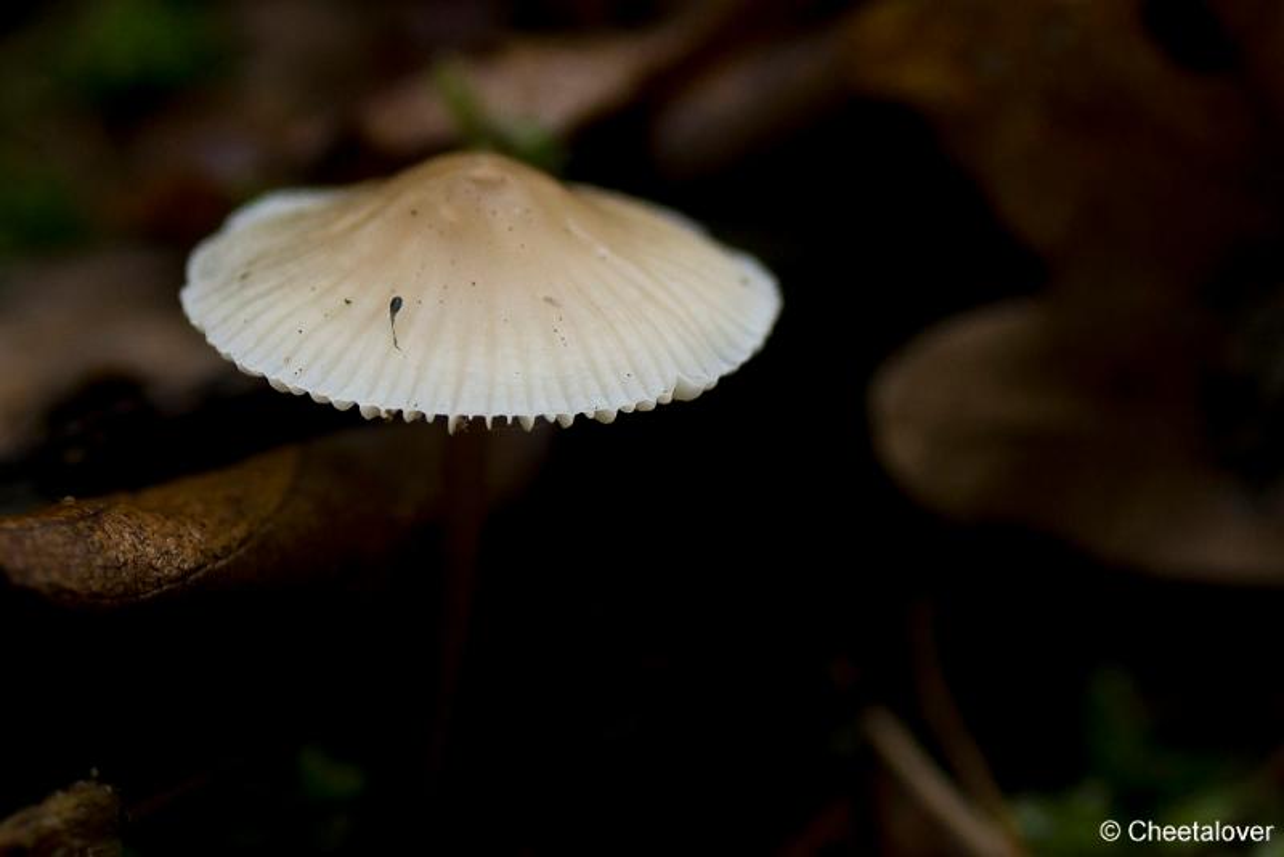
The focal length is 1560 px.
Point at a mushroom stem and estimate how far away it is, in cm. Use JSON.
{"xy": [458, 573], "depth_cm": 8.1}
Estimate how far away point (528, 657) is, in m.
0.090
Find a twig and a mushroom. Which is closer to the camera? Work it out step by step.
Twig: at (954, 724), depth ≈ 9.1 cm
Mushroom: at (475, 313), depth ≈ 7.0 cm
Comparison: 7.0 < 9.1
Answer: mushroom
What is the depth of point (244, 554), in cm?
7.4
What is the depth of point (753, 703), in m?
0.092
